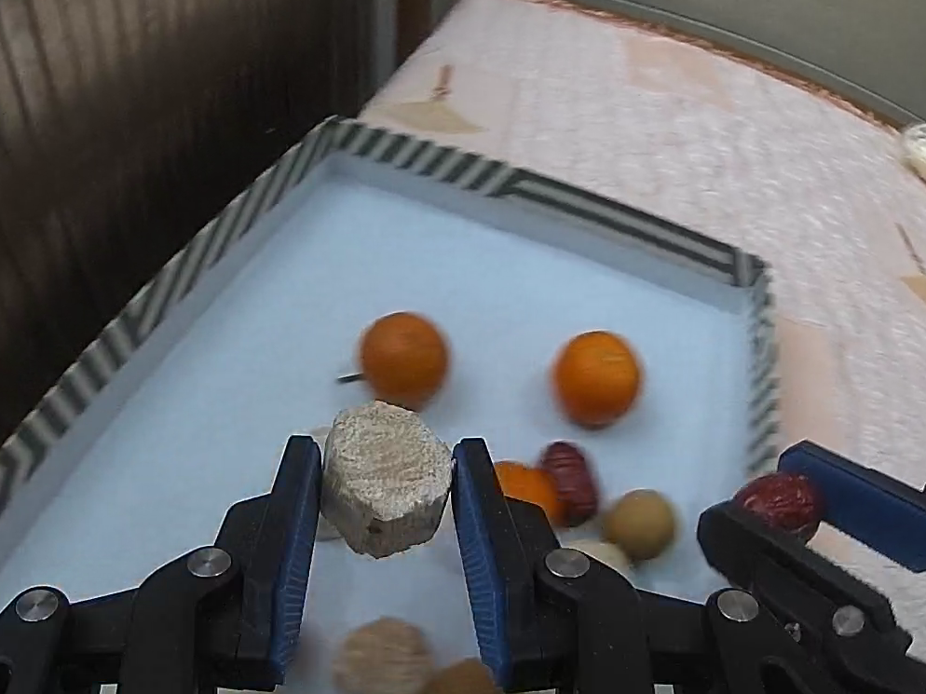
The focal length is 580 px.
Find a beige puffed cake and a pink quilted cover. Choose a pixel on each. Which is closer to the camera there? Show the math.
Beige puffed cake: at (385, 490), depth ~ 11.1 cm
Pink quilted cover: at (715, 149), depth ~ 35.5 cm
Comparison: 11.1 < 35.5
Answer: beige puffed cake
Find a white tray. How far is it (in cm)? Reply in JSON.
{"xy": [241, 233], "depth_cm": 23.8}
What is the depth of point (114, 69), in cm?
30.9
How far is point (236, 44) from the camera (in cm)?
42.9
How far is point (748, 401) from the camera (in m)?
0.19
